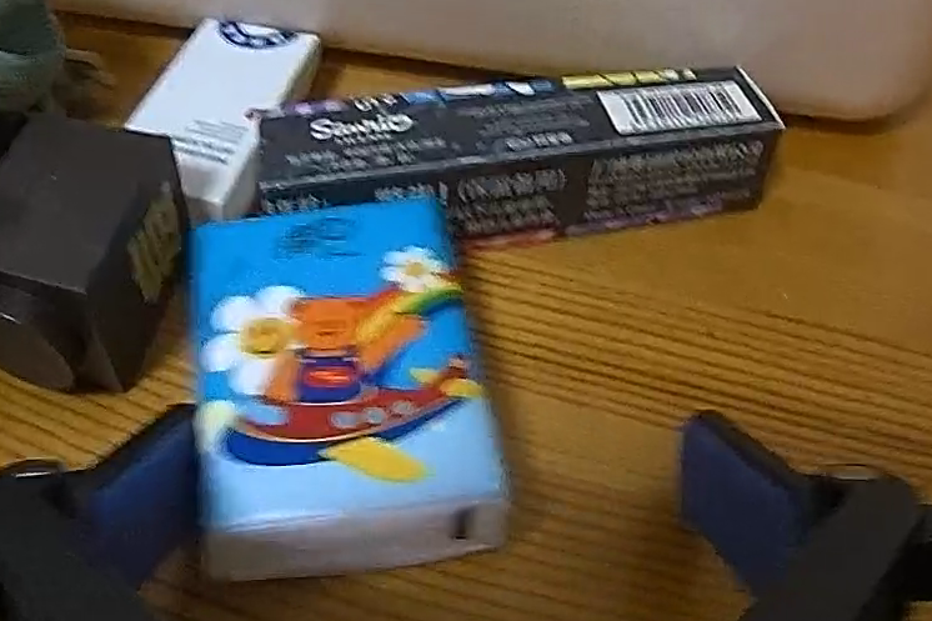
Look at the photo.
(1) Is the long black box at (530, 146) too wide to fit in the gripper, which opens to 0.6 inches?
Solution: yes
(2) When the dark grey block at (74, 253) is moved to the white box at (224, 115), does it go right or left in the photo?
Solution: right
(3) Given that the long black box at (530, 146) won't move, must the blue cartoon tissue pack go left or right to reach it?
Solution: right
